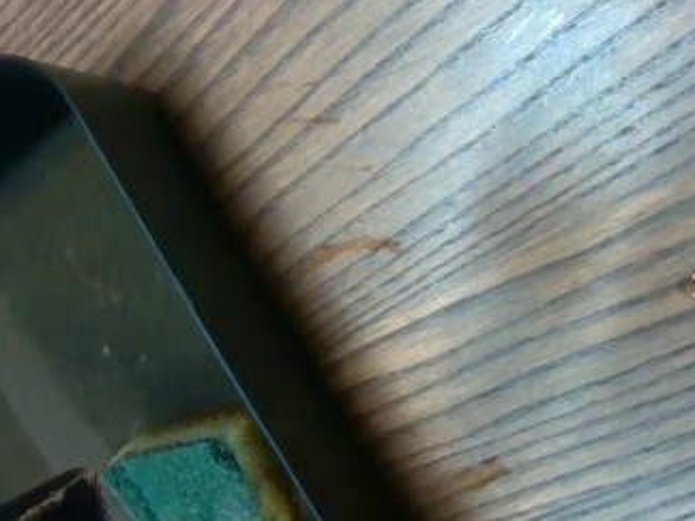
What distance separates the black tray at (166, 194) from the camera?
A) 0.710 metres B) 0.207 metres C) 0.384 metres
B) 0.207 metres
What distance separates the sponge at (198, 513) from the camera?
A) 0.416 metres B) 0.066 metres C) 0.225 metres D) 0.122 metres
C) 0.225 metres
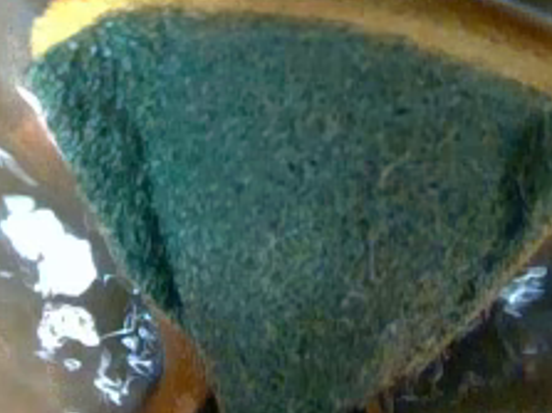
What distance separates the green-and-yellow sponge at (310, 231) from the camera?
A) 0.045 metres B) 0.015 metres C) 0.078 metres D) 0.025 metres
C) 0.078 metres
What distance separates pixel (548, 114) from the camera?
A) 0.008 metres B) 0.038 metres C) 0.018 metres D) 0.082 metres
D) 0.082 metres
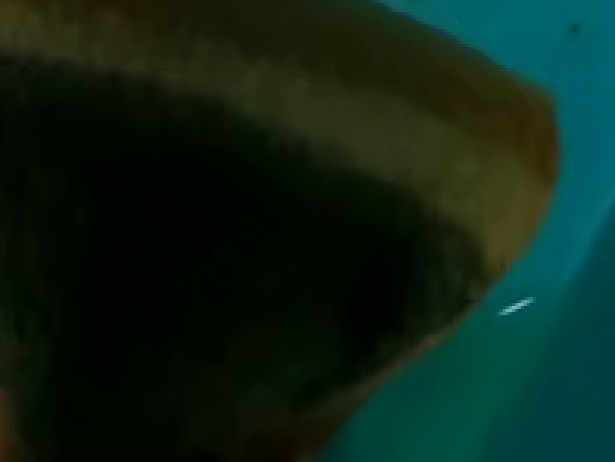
What distance separates pixel (42, 439) from the camera?
A) 0.121 metres B) 0.339 metres C) 0.072 metres D) 0.203 metres
C) 0.072 metres
What distance separates pixel (195, 419) from the camera?
A) 0.141 metres B) 0.473 metres C) 0.077 metres D) 0.258 metres
C) 0.077 metres
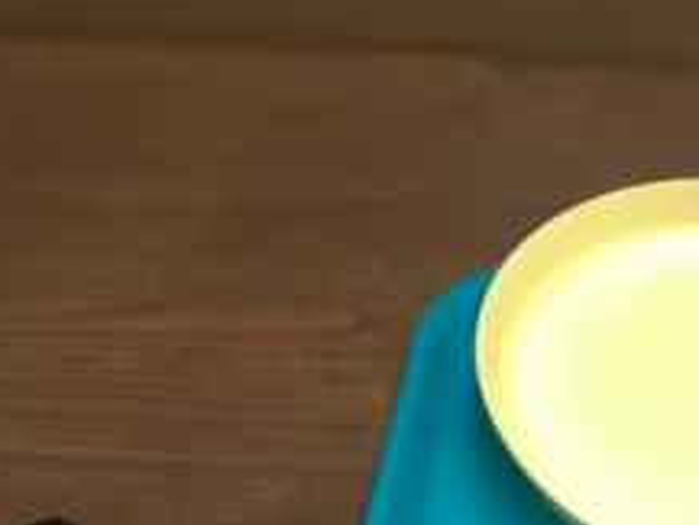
What distance separates pixel (474, 82) from the camera?
A) 0.585 metres B) 1.107 metres
A) 0.585 metres
What distance separates pixel (480, 82) from the camera?
A) 0.585 metres B) 0.160 metres C) 0.306 metres
A) 0.585 metres
